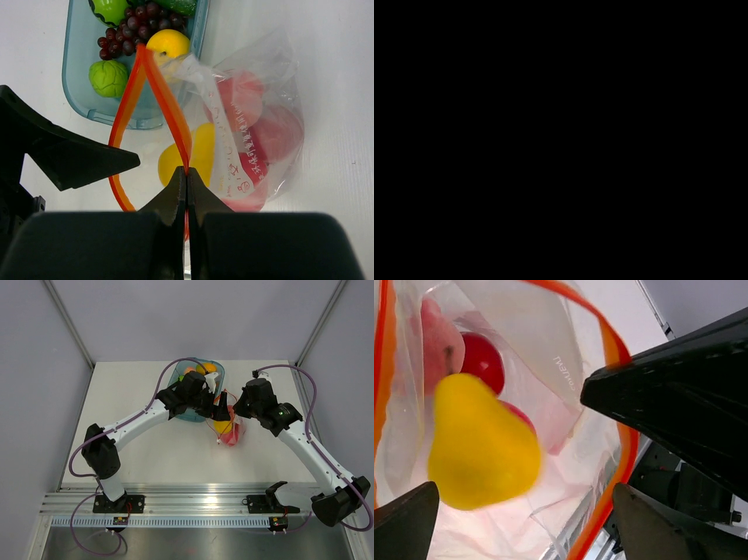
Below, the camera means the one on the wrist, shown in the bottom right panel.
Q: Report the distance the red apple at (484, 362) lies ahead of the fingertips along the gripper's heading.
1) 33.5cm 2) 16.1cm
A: 2
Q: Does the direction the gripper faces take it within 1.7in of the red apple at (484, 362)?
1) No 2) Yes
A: 1
